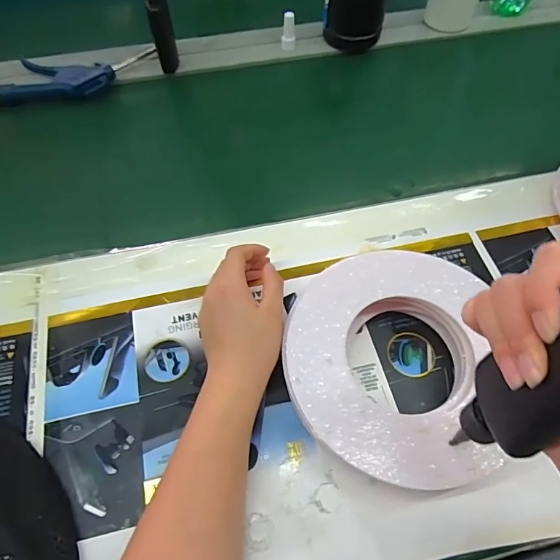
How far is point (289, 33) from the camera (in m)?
0.637
